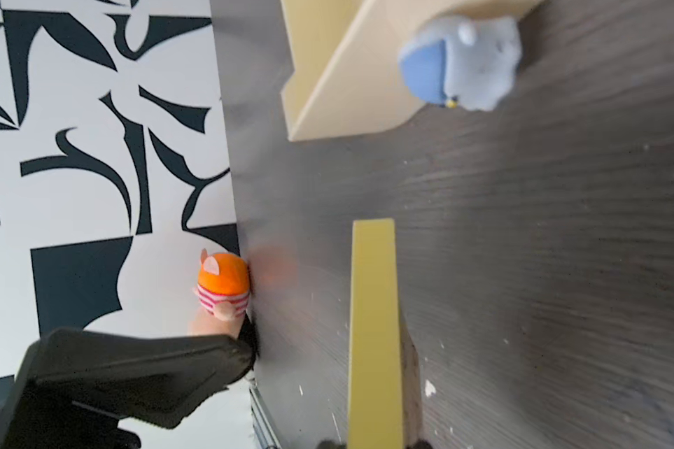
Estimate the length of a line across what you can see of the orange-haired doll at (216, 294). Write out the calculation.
True size ≈ 7.5 cm
Endpoints: (195, 291), (248, 299)
Size in pixels = √((248 − 195)² + (299 − 291)²) = 54 px
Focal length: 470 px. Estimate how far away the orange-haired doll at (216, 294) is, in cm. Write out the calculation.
Depth = focal length × true size / size in pixels = 470 × 7.5 / 54 = 65.3 cm
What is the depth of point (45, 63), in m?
0.70
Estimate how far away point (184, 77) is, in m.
0.78
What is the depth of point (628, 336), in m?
0.12
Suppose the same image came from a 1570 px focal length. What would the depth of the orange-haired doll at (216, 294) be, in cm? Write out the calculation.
Depth = focal length × true size / size in pixels = 1570 × 7.5 / 54 = 218.1 cm
